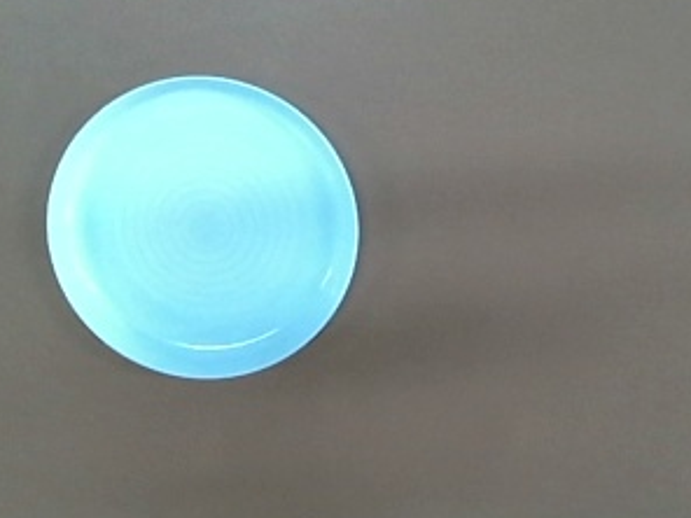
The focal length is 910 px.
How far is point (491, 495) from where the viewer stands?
1.987 feet

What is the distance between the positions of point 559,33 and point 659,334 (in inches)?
8.00

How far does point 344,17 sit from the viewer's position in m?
0.526

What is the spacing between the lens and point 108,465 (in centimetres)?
59.0

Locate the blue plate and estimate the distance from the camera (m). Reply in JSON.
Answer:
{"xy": [201, 229], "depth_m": 0.549}

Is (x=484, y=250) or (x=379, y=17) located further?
(x=484, y=250)

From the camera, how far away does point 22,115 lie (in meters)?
0.533

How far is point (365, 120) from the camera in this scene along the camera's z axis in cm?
54.1

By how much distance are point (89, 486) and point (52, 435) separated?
4.3 centimetres

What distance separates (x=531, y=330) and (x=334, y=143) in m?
0.173

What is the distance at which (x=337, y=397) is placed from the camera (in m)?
0.584

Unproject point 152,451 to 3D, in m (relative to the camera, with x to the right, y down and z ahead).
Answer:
(-0.126, 0.126, 0.588)

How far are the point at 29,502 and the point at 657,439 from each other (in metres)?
0.419

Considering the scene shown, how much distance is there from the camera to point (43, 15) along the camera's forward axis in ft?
1.704

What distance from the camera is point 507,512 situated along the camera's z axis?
0.609 metres

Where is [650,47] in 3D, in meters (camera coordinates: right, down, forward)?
(0.181, -0.125, 0.538)

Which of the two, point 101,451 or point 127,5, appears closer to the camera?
point 127,5

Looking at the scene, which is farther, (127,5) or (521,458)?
(521,458)
